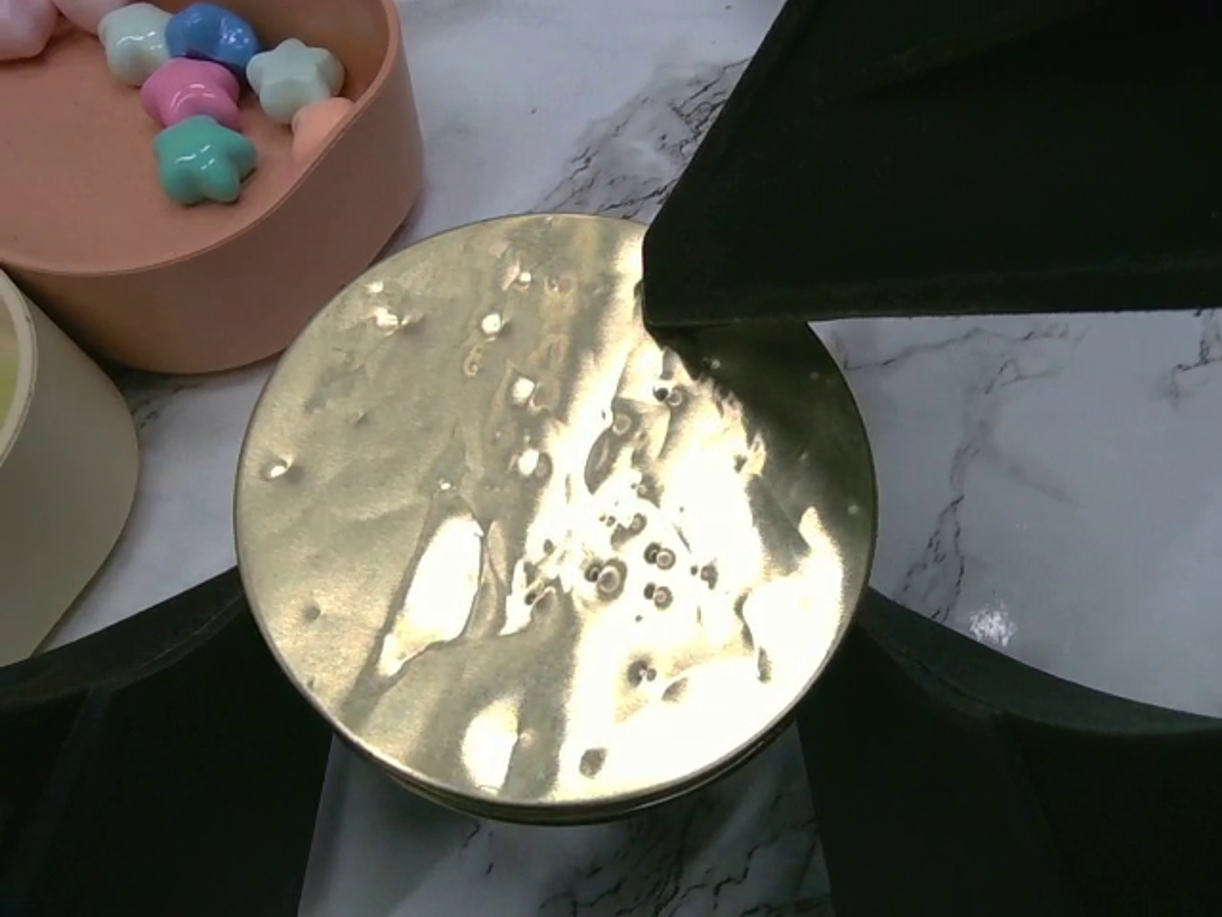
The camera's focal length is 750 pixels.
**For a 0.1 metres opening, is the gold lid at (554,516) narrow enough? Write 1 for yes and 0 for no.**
1

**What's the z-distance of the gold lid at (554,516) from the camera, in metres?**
0.093 metres

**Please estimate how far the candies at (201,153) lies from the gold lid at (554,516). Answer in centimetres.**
14.9 centimetres

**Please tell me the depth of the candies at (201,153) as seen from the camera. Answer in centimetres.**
17.7 centimetres

